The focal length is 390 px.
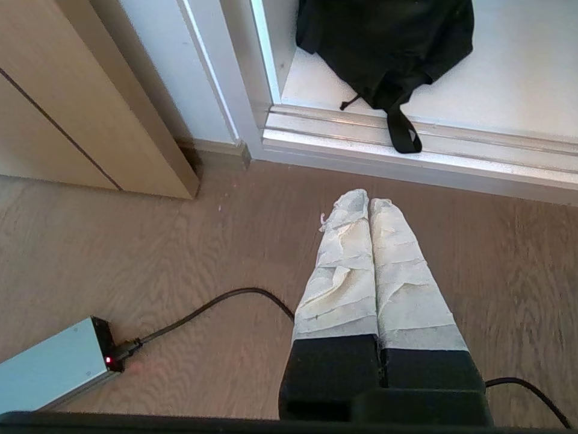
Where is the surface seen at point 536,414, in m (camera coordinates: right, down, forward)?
(0.415, 0.331, 0.605)

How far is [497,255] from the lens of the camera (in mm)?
728

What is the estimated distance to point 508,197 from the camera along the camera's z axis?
2.552ft

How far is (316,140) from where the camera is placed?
80.7 cm

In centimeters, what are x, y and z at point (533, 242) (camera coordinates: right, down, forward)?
(48.9, 5.1, 73.1)

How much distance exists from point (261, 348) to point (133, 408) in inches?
9.14

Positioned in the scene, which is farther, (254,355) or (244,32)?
(254,355)

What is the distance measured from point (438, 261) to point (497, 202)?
0.192 metres

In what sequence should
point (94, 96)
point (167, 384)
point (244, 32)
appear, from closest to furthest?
1. point (94, 96)
2. point (244, 32)
3. point (167, 384)

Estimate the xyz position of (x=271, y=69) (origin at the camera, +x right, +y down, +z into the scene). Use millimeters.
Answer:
(-32, -291, 780)

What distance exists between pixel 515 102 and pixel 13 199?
3.633 ft

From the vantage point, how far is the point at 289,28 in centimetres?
81.7

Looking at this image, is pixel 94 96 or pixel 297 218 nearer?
pixel 94 96

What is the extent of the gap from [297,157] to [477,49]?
0.488 meters

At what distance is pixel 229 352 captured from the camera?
2.337 feet

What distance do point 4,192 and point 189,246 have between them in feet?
1.478

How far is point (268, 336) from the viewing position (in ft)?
2.348

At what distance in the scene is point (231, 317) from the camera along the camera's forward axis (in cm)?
73.9

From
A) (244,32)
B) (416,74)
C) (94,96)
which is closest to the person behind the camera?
(94,96)

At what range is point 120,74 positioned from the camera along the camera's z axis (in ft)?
1.766

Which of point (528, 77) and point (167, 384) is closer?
point (167, 384)

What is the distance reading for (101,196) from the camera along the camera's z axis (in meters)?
0.885

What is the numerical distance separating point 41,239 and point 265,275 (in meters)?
0.482
